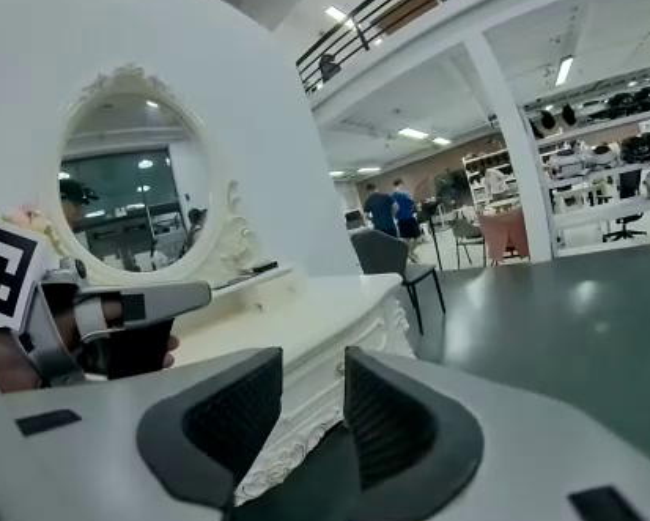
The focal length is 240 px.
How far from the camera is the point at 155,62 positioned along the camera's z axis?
52.5cm

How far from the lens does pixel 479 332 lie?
1390mm

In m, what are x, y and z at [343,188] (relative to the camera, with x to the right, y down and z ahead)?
(0.345, -1.278, 4.086)

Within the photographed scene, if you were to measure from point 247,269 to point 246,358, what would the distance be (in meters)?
0.701

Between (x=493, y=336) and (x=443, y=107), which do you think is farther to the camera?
(x=443, y=107)

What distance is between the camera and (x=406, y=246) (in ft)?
4.862

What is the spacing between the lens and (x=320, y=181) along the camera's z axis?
1.105m

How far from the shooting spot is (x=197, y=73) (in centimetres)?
64.7

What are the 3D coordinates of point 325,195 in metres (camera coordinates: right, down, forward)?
(0.002, -0.311, 1.120)

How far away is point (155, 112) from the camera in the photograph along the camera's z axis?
0.577 m

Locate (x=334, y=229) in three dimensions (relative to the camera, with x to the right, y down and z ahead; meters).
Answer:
(0.047, -0.151, 1.145)

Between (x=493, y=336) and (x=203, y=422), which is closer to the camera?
(x=203, y=422)

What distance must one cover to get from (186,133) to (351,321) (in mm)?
769

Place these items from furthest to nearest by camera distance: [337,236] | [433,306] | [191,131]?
1. [433,306]
2. [337,236]
3. [191,131]

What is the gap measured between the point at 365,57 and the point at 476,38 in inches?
51.21

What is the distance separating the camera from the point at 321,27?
3298 mm

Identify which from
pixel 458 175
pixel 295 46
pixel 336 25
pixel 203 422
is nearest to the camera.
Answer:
pixel 203 422

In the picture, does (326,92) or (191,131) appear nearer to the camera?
(191,131)

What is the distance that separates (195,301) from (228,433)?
0.424 ft

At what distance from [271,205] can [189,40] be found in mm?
766

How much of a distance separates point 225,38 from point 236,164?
0.646 m

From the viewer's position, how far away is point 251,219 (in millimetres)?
804

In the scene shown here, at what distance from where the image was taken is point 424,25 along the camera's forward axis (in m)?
1.717
